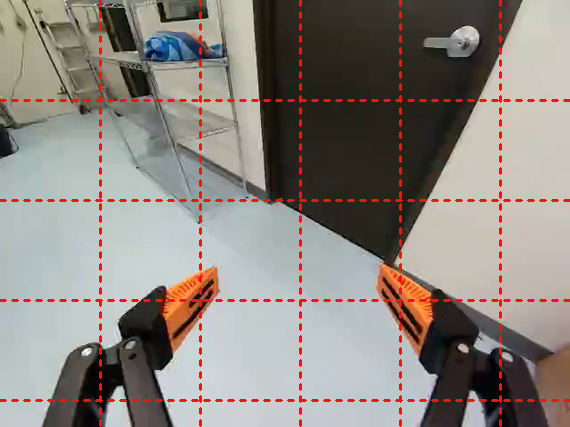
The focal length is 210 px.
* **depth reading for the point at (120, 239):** 120.7 centimetres
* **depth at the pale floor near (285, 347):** 80.2 centimetres
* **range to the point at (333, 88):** 84.8 centimetres
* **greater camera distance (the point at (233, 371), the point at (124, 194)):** the point at (124, 194)
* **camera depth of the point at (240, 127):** 122.6 centimetres
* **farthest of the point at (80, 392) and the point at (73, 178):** the point at (73, 178)
